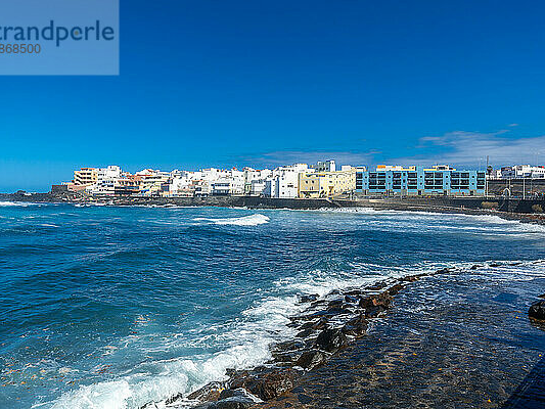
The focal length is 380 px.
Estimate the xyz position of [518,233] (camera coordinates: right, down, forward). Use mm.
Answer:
(23118, 2753, 35873)

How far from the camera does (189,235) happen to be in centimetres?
3374

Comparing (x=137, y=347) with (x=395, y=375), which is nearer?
(x=395, y=375)

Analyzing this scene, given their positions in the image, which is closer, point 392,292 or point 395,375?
point 395,375

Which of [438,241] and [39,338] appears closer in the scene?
[39,338]

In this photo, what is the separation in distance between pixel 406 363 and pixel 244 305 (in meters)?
6.72

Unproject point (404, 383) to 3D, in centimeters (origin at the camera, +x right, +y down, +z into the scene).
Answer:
(262, 357, 760)

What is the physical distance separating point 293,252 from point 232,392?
18.6 meters

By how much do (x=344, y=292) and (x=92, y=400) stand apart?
1009cm

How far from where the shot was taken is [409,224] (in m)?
45.9

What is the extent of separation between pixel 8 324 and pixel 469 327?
13.7 m

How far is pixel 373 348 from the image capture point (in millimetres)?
9478

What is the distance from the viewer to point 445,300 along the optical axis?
1369 cm

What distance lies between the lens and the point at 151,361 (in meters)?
9.23

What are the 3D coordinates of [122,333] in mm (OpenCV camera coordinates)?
(-4370, 3767, 11102)

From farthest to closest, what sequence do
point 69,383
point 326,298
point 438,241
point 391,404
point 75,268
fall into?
point 438,241 → point 75,268 → point 326,298 → point 69,383 → point 391,404

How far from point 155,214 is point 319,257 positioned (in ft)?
167

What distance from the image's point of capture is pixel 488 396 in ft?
23.0

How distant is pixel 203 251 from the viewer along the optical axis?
26039 mm

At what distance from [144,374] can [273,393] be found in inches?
123

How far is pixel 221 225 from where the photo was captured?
1763 inches

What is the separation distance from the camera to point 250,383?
787cm

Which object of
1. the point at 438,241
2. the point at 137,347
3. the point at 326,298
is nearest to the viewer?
the point at 137,347
